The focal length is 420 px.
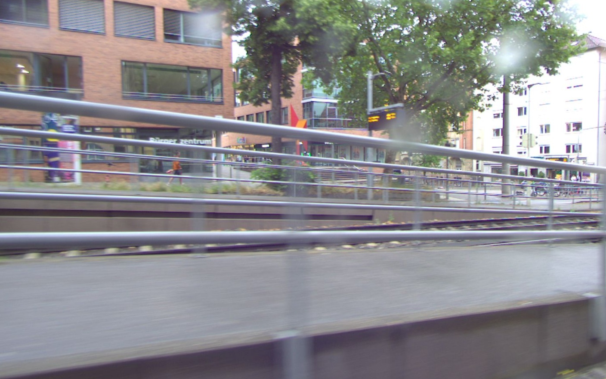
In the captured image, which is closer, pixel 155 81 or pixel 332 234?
pixel 332 234

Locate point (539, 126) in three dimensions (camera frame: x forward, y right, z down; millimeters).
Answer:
(58382, 33709, -8543)

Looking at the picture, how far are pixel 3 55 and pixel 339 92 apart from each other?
19.7 m

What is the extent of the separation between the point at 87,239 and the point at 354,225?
20.6 feet

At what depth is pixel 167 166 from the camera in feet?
78.6

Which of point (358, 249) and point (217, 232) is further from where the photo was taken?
point (217, 232)

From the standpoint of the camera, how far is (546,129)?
57.2 metres

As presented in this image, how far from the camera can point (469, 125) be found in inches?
2758

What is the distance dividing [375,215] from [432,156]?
41.1 metres

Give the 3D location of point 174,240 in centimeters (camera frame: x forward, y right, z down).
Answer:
(921, -271, 104)

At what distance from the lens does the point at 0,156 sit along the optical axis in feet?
76.6

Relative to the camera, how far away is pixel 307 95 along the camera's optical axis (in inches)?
1791

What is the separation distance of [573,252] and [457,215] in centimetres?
977

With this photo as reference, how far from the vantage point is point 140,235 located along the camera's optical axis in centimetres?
901

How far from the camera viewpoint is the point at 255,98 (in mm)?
20585

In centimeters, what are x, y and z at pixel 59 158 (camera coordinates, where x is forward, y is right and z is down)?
(1848, -1025, -125)

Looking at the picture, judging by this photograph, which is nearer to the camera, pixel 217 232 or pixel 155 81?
pixel 217 232

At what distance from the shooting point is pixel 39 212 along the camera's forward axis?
9.37 meters

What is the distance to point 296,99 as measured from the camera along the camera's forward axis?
156ft

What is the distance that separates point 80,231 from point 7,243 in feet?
5.10

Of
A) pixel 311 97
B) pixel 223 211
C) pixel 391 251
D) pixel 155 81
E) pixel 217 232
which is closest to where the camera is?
pixel 391 251

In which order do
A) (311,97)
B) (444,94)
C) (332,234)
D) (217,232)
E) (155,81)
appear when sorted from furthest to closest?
(311,97) → (155,81) → (444,94) → (217,232) → (332,234)

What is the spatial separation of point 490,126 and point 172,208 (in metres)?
65.4
